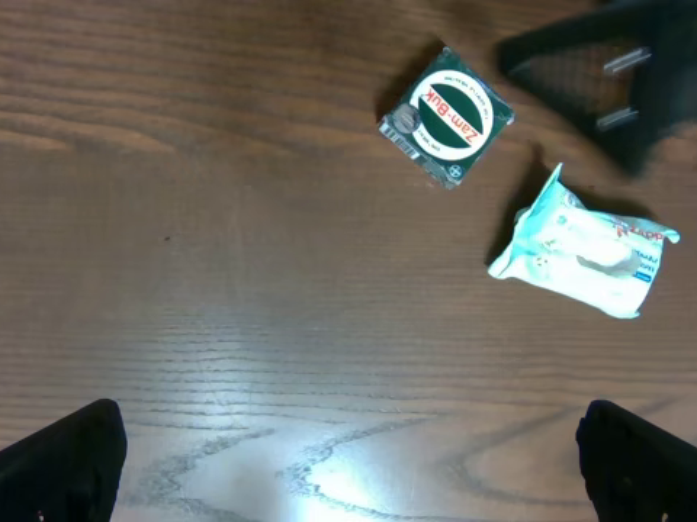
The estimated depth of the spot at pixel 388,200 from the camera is 32.0 centimetres.
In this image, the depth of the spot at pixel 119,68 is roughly 28.9 centimetres.
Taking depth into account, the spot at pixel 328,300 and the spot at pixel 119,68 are 19.6 centimetres apart.
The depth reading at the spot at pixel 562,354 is 34.7 centimetres.
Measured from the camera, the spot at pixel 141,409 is 30.1 centimetres away.
